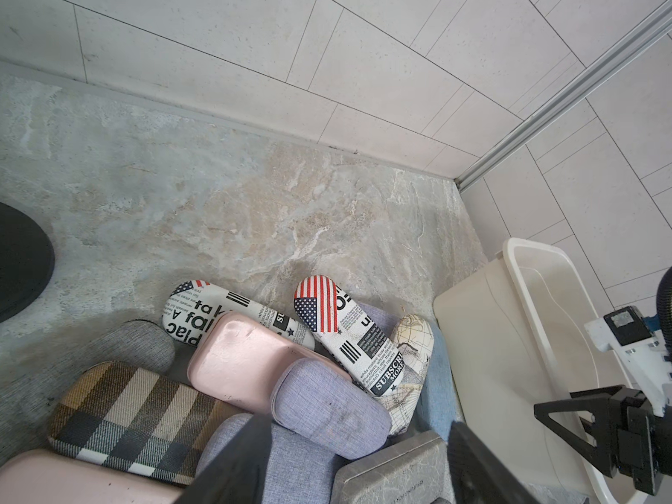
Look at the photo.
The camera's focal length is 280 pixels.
[request] How far across, left or right, is the cases at x=248, y=369 from the jaws (millimetres)? Number only. Use signs: + is left.
[reply] +107
[request] Is the cases at x=248, y=369 beyond where the jaws end up after a 200 millimetres advance along their pointing direction?
[reply] no
